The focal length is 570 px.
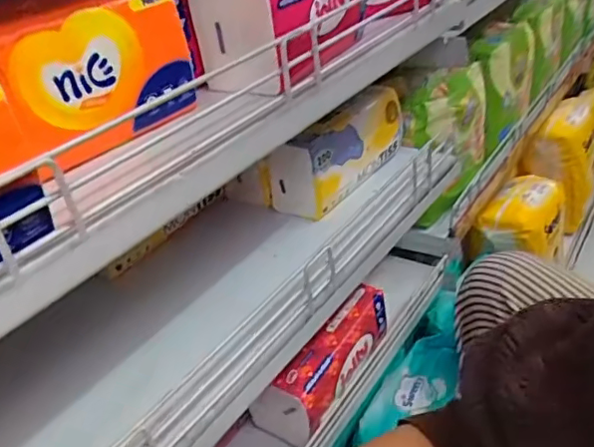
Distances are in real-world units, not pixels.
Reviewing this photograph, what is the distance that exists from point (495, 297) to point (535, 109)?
664mm

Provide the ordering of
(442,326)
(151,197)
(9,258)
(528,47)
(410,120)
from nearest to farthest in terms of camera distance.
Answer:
1. (9,258)
2. (151,197)
3. (410,120)
4. (442,326)
5. (528,47)

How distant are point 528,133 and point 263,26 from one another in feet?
2.972

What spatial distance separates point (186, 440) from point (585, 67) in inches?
56.82

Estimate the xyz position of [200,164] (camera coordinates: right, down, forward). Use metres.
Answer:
(-0.063, -0.039, 0.373)

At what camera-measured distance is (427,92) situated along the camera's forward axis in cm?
81.0

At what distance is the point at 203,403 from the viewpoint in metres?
0.452

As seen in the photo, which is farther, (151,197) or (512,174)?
(512,174)

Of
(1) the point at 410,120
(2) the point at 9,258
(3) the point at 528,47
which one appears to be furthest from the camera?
(3) the point at 528,47

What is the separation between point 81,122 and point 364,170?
1.338ft

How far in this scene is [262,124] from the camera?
1.344 feet

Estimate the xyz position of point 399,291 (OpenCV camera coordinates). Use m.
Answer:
(0.157, 0.105, 0.872)

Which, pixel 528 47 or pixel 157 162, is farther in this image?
pixel 528 47

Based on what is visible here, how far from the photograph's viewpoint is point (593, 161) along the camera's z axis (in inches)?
51.38

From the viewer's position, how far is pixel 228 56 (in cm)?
45.5

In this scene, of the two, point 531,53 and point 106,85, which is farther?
point 531,53

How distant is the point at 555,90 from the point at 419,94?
66.3 centimetres

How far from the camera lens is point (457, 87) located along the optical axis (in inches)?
33.03

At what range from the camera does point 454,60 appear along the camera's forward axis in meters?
0.773

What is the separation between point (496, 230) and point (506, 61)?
294 mm

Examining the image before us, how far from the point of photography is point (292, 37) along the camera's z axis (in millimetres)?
416

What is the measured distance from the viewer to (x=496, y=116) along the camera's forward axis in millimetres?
989

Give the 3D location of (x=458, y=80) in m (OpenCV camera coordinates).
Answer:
(0.241, -0.213, 0.846)
